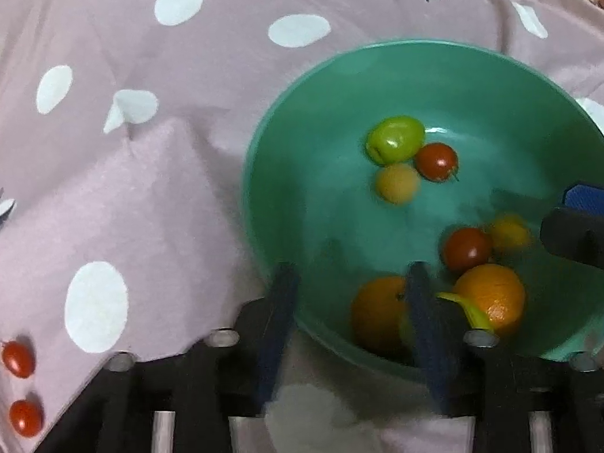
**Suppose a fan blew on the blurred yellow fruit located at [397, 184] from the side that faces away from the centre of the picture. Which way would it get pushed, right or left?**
left

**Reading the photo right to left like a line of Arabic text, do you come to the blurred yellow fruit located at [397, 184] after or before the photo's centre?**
before

